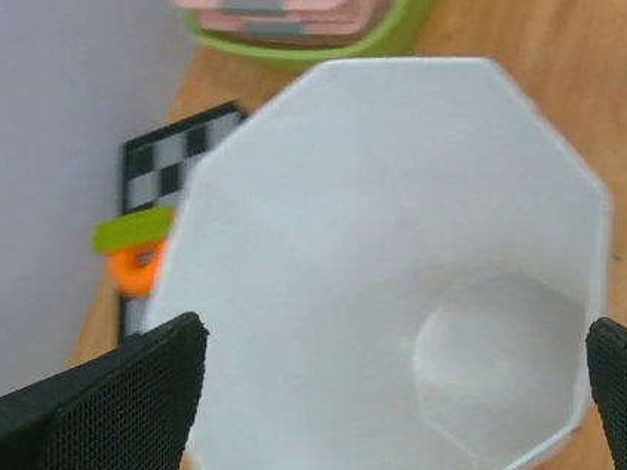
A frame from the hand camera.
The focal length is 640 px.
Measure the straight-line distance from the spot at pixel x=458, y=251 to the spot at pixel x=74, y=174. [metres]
approx. 0.441 m
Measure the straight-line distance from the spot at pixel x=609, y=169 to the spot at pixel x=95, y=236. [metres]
approx. 0.507 m
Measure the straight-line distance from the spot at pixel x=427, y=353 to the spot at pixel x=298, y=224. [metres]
approx. 0.209 m
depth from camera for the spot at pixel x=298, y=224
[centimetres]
approx. 40.4 cm
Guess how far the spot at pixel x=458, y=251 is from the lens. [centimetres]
approx. 49.8 cm
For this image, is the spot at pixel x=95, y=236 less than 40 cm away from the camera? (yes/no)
no
